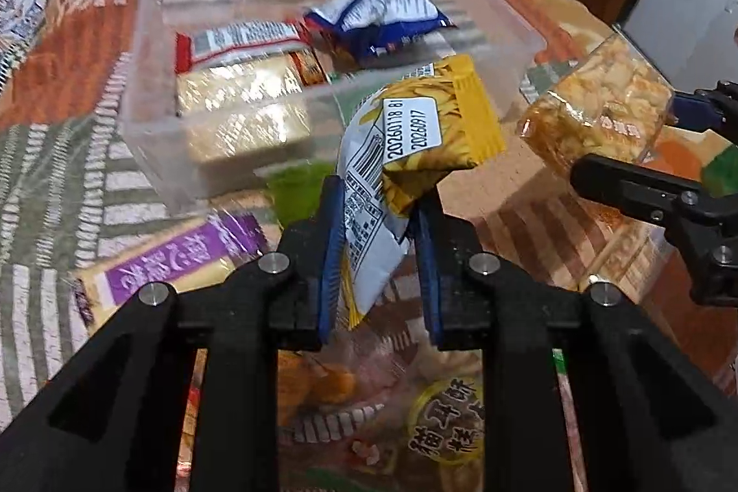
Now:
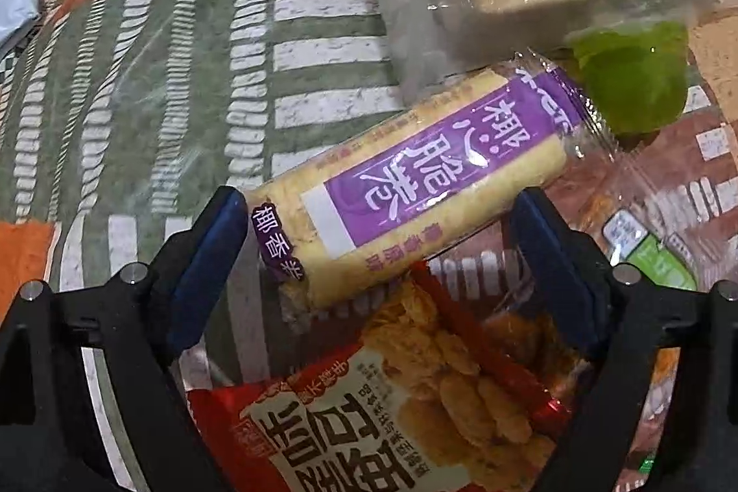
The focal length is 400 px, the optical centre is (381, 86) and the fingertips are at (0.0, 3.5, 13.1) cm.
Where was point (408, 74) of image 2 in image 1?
[168, 200]
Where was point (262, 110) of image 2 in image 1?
[98, 213]
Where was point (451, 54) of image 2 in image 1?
[191, 188]
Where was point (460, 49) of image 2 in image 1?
[198, 183]
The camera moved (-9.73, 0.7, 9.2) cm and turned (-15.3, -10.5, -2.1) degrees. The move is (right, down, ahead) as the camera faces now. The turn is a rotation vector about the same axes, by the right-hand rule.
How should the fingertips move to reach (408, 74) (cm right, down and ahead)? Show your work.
Match in image 1: (168, 200)
Lens distortion: too large to triangulate
Depth ≈ 14.1 cm
Right of the camera = (x − centre x) × depth ÷ focal length = (408 − 381) × 14.1 ÷ 400 = 1.0 cm
Down from the camera = (y − centre y) × depth ÷ focal length = (74 − 86) × 14.1 ÷ 400 = -0.4 cm
From the fingertips = (right, down, depth) − fingertips = (1.0, -0.4, 14.1) − (0.0, 3.5, 13.1) = (1.0, -3.9, 1.0) cm
If I closed now, would that point be between the fingertips? no
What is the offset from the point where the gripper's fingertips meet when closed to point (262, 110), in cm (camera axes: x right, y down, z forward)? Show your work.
Match in image 1: (98, 213)
Lens distortion: too large to triangulate
Depth ≈ 15.2 cm
Right of the camera ≈ -4.7 cm
Down from the camera ≈ 1.0 cm
From the fingertips = (right, down, depth) − fingertips = (-4.7, 1.0, 15.2) − (0.0, 3.5, 13.1) = (-4.7, -2.5, 2.1) cm
If I closed now, would that point be between the fingertips? no
